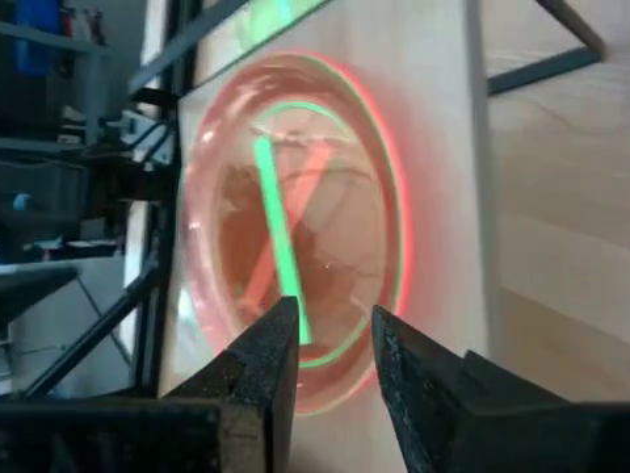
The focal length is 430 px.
Q1. Which is closer to where the photo was taken from, the spot at column 34, row 88 or the spot at column 135, row 288?
A1. The spot at column 135, row 288

Q2. Compute the depth of the spot at column 164, row 350 in camera coordinates. [millimeters]
A2. 671 mm

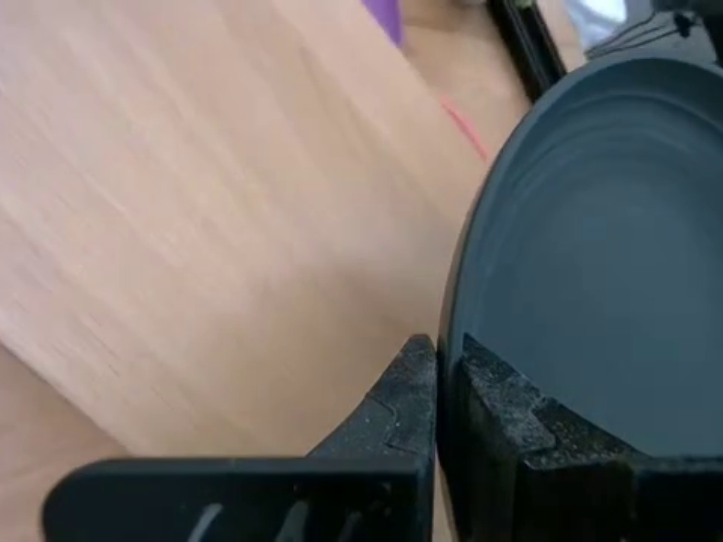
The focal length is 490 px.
Q3. Which is closer to where the photo was taken from, the spot at column 704, row 199 or the spot at column 312, row 33?
A3. The spot at column 704, row 199

Q4. Compute the depth of the spot at column 663, row 404 in camera coordinates. [millimeters]
A4. 150 mm

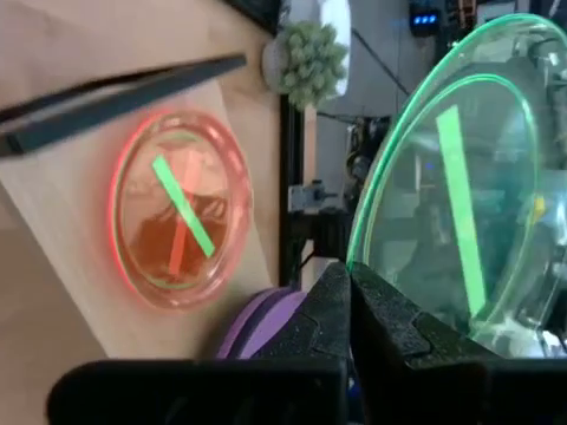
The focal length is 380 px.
Q5. Which is closer to where the photo was taken from, the spot at column 26, row 398 or the spot at column 302, row 74?
A5. The spot at column 26, row 398

Q6. Compute the depth of the spot at column 160, row 165 in camera coordinates. [millimeters]
A6. 281 mm

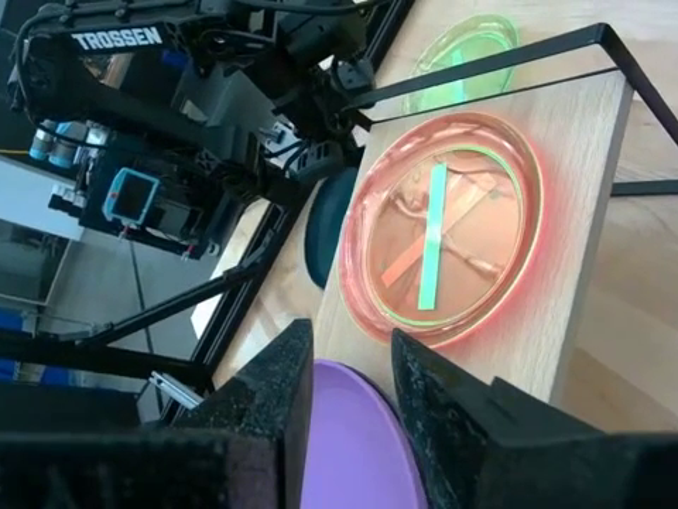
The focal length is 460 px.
Q7. Compute the depth of the spot at column 180, row 273 in camera coordinates. [millimeters]
A7. 3243 mm

